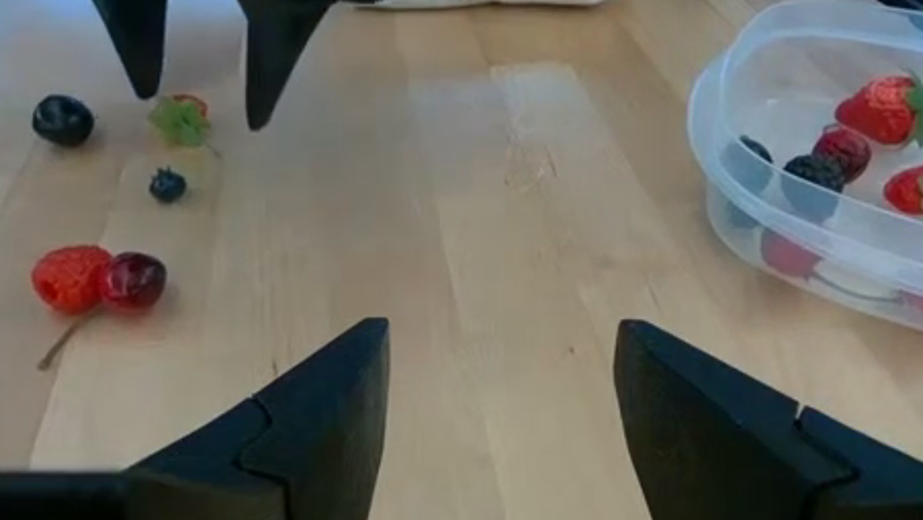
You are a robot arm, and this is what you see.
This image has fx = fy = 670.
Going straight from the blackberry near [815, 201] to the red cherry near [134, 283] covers 233 millimetres.
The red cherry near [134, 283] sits 233 millimetres from the camera.
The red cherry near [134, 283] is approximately 21 millimetres in width.
